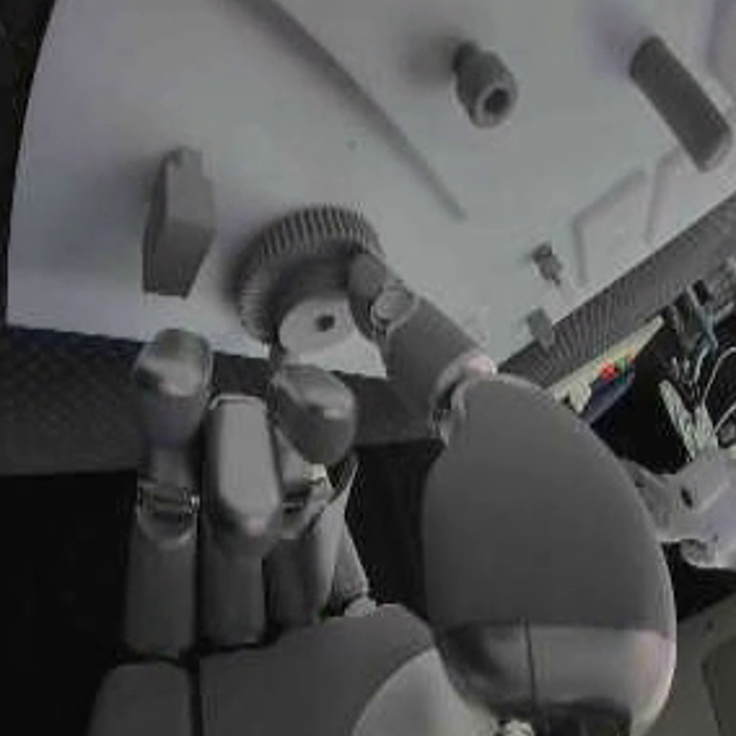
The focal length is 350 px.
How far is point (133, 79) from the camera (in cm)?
5.2
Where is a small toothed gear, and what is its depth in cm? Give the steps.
Pixel: (301, 255)
Opposite edges: (237, 307), (367, 222)
Size in the image = sqrt((367 - 237)^2 + (307 - 222)^2) = 155 px
True size: about 5.2 cm
Depth = focal length * true size / size in the image = 350 * 5.2 / 155 = 11.7 cm
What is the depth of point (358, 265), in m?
0.12
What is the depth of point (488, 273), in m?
0.19
